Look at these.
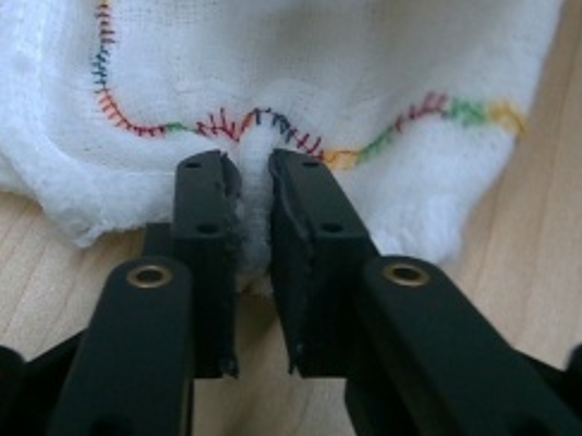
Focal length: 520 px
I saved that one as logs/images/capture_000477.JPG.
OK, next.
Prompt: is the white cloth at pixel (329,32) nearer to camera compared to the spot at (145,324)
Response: No.

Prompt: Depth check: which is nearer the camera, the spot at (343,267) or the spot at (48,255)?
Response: The spot at (343,267).

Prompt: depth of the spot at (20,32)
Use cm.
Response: ~9.4 cm.

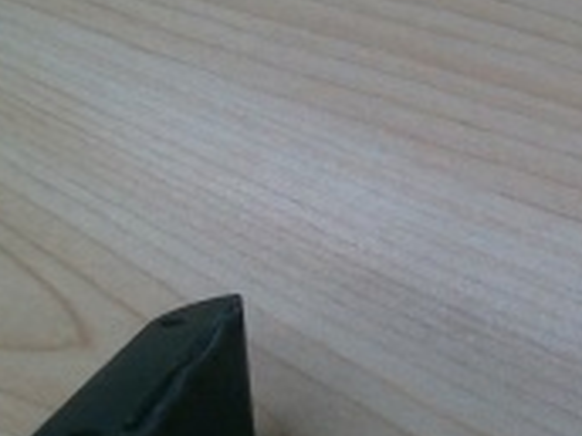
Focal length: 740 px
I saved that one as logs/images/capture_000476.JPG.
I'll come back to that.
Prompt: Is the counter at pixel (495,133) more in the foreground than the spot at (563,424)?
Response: No.

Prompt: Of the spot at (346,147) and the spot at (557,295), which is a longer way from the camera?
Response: The spot at (346,147).

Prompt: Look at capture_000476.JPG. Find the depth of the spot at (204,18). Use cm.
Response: ~15.9 cm.

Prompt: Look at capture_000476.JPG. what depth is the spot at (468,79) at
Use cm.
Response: ~13.8 cm.

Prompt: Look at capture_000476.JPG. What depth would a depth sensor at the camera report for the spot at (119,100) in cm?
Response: ~14.9 cm.

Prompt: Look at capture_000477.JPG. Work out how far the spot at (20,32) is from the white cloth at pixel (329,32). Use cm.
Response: ~6.1 cm.

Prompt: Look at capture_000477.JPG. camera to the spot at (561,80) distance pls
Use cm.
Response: ~14.0 cm.

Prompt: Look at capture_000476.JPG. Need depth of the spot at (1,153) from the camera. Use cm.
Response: ~14.6 cm.

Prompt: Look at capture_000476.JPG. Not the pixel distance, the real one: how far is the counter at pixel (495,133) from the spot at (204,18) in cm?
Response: ~6.5 cm.

